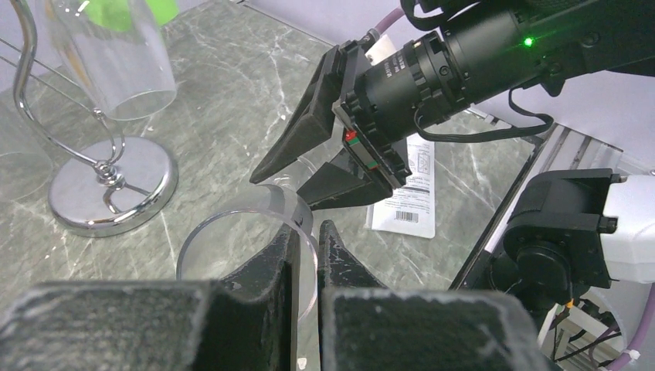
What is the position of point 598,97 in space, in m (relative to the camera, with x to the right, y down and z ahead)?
(0.368, -0.121, 0.446)

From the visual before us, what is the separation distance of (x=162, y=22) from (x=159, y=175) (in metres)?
0.185

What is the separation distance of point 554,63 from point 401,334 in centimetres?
19.4

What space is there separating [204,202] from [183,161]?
0.263 feet

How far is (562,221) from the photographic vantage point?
0.771 feet

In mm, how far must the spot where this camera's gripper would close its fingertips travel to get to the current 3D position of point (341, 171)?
111

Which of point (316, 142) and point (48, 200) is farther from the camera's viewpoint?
point (48, 200)

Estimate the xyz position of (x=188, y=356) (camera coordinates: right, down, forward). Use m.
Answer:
(-0.013, 0.016, 0.030)

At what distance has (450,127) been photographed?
0.497 metres

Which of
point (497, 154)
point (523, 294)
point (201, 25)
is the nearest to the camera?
point (523, 294)

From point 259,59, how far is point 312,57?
0.095m

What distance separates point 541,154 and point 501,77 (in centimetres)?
34.2

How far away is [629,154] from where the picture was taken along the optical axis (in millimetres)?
467

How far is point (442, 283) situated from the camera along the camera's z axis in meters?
0.354

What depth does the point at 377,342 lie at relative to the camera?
0.031 metres

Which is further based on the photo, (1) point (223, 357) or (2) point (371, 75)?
(2) point (371, 75)

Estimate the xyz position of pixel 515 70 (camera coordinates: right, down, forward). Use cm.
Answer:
(10.6, -6.6, 18.6)

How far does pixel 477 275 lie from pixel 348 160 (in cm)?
20.6

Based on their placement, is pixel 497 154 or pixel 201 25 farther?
pixel 201 25

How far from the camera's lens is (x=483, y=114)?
0.533 metres

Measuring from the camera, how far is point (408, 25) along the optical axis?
1.809 ft

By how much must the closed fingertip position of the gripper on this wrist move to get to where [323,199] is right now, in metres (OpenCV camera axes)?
(0.004, -0.009, 0.100)

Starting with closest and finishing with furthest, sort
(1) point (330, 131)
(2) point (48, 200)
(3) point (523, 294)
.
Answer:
1. (1) point (330, 131)
2. (3) point (523, 294)
3. (2) point (48, 200)

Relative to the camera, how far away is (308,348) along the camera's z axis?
56mm

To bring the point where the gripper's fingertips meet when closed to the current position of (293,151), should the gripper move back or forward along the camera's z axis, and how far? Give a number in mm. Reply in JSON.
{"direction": "forward", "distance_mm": 77}

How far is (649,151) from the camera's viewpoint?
1.476 ft

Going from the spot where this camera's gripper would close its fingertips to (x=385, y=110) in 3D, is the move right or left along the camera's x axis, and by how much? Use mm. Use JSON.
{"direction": "right", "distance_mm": 45}
